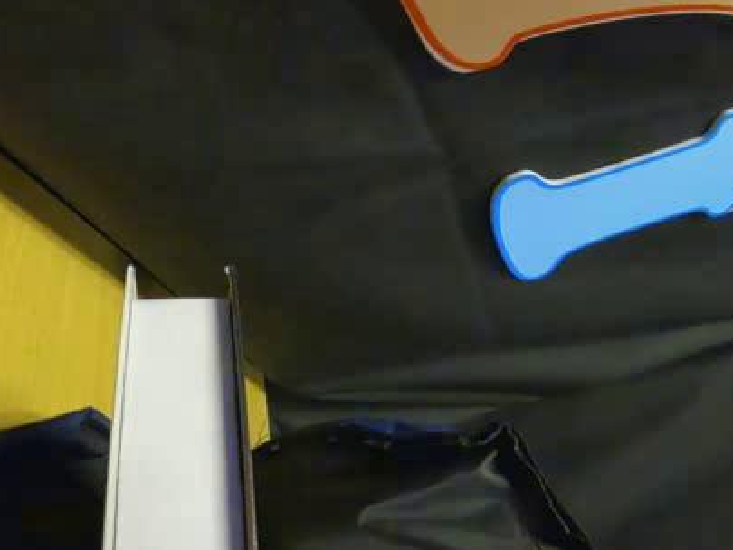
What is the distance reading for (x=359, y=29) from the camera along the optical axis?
318 millimetres

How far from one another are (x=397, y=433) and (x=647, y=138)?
33.6 cm

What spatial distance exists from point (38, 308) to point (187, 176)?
0.164m

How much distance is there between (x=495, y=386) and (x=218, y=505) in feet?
2.307

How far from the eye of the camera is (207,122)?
36.2 cm

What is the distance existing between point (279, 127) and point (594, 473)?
0.773 metres

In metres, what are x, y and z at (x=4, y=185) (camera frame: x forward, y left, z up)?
(0.399, 0.283, 0.094)

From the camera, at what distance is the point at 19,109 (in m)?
0.315

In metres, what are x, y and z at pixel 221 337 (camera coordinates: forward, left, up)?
(0.157, 0.040, -0.020)

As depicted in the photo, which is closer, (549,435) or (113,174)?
(113,174)

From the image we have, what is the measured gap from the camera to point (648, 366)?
80.3 cm

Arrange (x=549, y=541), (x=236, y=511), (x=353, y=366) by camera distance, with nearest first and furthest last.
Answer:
(x=236, y=511)
(x=549, y=541)
(x=353, y=366)

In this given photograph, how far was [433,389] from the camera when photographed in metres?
0.764

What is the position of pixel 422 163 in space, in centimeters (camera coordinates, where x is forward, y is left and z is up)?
(43.6, -4.6, 9.6)

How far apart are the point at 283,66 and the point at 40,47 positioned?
0.144 m

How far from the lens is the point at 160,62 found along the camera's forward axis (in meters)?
0.311

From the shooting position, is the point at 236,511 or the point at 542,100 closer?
the point at 236,511

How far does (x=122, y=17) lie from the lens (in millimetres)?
276

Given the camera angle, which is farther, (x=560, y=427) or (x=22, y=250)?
(x=560, y=427)

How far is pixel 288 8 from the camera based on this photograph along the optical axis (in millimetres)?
296

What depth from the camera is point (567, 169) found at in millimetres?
453

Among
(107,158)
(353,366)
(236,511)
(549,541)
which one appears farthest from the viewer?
(353,366)

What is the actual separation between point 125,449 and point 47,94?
0.970 ft
